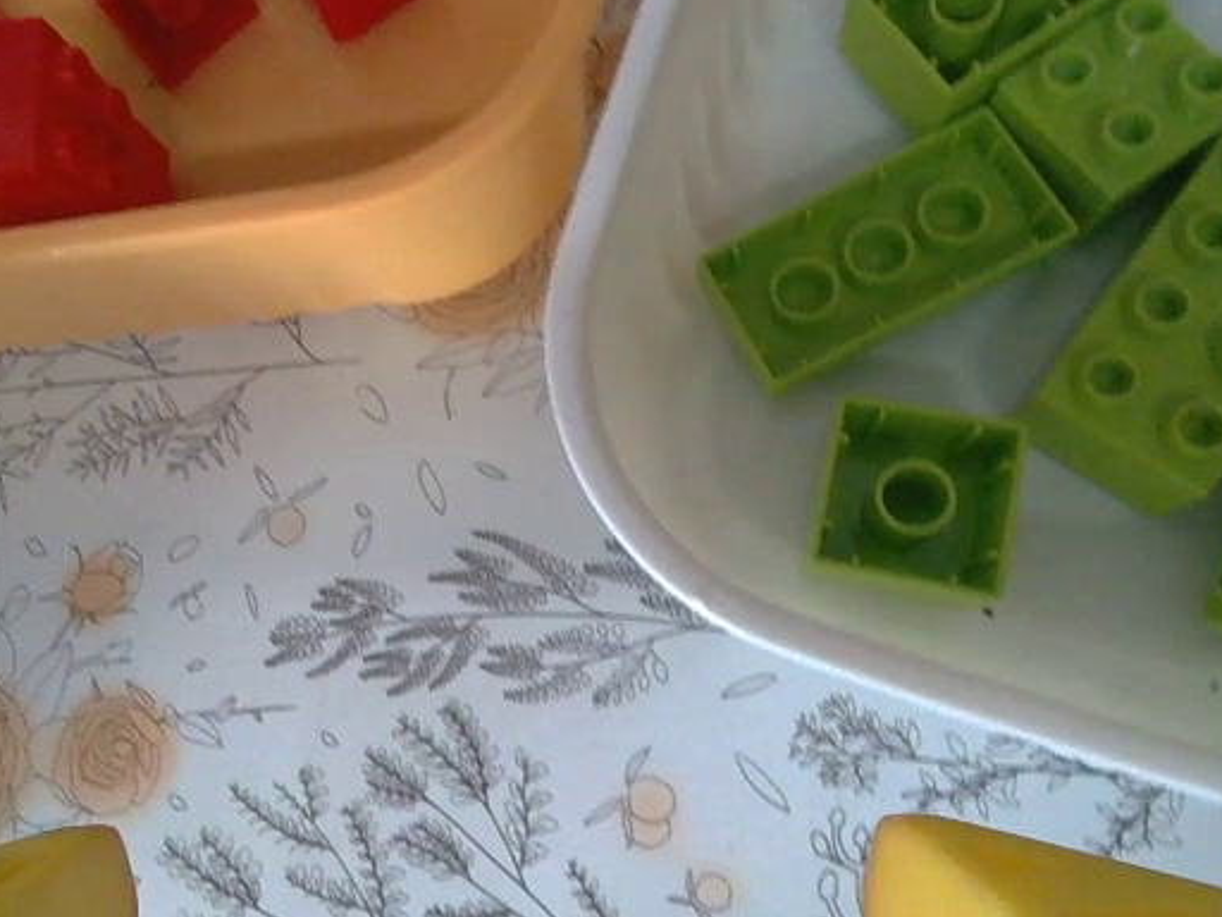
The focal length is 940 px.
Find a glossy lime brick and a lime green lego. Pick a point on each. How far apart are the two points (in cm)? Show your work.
Glossy lime brick: at (951, 216), depth ≈ 18.1 cm
Lime green lego: at (920, 514), depth ≈ 16.5 cm
Difference across the image ≈ 6.0 cm
Depth difference = 18.1 - 16.5 = 1.6 cm
Distance = √(difference across the image² + depth difference²) = √(6.0² + 1.6²) = 6.2 cm
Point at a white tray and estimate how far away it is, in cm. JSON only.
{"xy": [738, 115], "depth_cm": 19.9}
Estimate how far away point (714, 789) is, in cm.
18.3
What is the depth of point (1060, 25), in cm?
17.2
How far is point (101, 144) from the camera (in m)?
0.20
